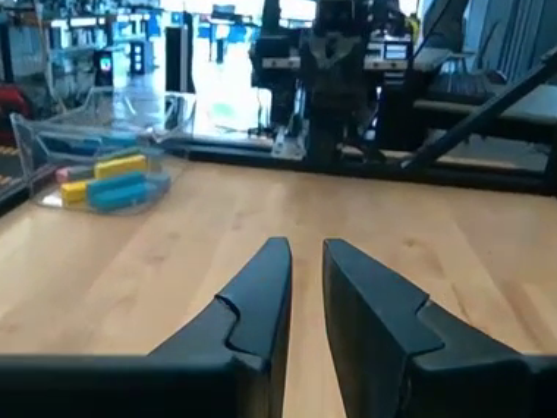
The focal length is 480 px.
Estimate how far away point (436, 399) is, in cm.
5.1
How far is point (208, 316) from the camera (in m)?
0.069
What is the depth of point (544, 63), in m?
0.672
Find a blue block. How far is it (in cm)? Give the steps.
Pixel: (116, 200)
Opposite edges: (91, 205), (149, 192)
Size in the image = sqrt((149 - 91)^2 + (205 - 192)^2) = 59 px
Physical size: about 7.0 cm
Distance = focal length * physical size / size in the image = 480 * 7.0 / 59 = 56.9 cm
